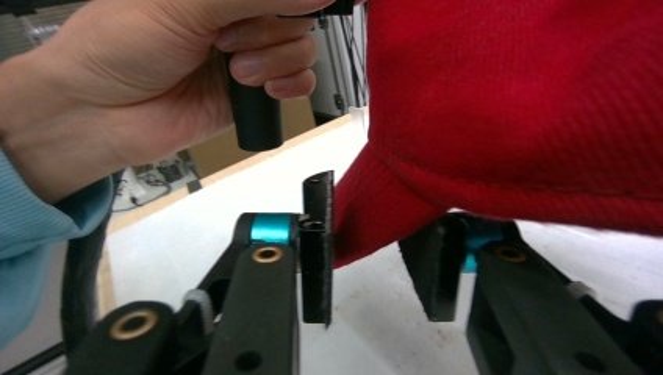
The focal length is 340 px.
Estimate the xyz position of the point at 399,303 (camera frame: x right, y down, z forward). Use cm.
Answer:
(4.8, 8.2, 23.8)

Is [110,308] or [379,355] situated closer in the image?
[379,355]

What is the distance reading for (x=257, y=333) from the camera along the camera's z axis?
51 millimetres

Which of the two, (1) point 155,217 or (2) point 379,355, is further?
(1) point 155,217

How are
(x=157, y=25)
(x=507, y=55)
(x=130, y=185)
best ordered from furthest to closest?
(x=130, y=185) → (x=157, y=25) → (x=507, y=55)

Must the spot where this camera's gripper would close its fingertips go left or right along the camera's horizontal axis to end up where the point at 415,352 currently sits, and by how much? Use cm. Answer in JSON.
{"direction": "right", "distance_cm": 4.2}

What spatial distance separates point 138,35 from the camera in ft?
0.40

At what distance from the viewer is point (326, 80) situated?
227.4 cm

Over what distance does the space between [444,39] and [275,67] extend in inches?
3.84

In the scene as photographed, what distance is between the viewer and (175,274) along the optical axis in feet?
1.07

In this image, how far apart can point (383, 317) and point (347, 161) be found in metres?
0.26

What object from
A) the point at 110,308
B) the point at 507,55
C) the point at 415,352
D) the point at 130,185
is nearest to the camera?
the point at 507,55

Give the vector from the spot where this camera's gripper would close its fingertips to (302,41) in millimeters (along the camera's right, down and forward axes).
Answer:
(-22, -76, 50)

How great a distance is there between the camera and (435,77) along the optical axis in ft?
0.27

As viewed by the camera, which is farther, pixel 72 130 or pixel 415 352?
pixel 415 352

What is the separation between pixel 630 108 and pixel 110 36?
149 mm

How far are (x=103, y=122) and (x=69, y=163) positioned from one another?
26 mm

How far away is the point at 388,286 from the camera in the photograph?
0.25 meters

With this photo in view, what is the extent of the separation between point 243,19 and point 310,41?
1.39 inches

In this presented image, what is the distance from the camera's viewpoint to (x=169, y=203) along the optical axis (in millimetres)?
482

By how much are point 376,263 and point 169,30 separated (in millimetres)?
218

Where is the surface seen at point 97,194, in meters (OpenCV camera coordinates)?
(-0.125, 0.004, 0.181)

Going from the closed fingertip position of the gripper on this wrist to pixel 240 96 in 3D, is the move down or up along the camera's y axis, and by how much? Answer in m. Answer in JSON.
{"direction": "up", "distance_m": 0.052}

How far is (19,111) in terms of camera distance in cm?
13.4

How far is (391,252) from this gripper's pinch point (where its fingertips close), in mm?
185

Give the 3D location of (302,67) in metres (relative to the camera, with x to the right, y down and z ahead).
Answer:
(-0.014, -0.059, 0.168)

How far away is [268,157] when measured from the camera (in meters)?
0.56
